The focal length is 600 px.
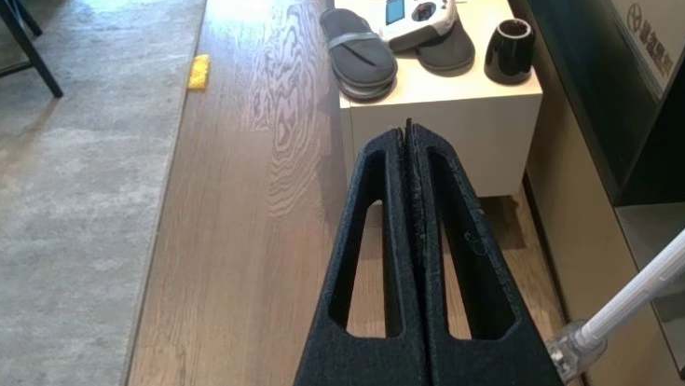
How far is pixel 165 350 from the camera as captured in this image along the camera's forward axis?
4.131ft

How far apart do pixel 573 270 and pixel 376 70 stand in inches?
21.68

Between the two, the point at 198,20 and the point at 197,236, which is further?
the point at 198,20

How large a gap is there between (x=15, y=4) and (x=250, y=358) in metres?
1.436

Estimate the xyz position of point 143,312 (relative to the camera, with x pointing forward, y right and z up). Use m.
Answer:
(1.315, -0.440, -0.261)

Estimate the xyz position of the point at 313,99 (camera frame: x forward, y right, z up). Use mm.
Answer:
(1729, -90, 273)

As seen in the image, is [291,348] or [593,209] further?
[291,348]

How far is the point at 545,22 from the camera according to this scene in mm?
1234

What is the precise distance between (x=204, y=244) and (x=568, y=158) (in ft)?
2.746

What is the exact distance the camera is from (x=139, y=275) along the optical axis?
54.07 inches

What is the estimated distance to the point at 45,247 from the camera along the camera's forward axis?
1436 millimetres

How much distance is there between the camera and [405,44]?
1.174 metres

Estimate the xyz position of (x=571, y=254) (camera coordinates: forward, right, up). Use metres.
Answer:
(1.176, 0.451, -0.121)

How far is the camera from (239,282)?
1351 millimetres

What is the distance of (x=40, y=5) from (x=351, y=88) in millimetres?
1567

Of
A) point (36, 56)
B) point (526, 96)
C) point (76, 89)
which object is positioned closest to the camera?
point (526, 96)

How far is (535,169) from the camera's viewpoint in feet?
4.481

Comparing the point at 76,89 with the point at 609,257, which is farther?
the point at 76,89

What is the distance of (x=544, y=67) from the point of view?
50.03 inches

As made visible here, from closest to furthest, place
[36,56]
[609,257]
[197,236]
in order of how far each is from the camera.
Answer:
[609,257] < [197,236] < [36,56]

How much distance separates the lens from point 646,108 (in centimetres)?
85.6

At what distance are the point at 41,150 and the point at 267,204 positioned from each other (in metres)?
0.680

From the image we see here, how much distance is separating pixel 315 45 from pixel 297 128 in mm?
382
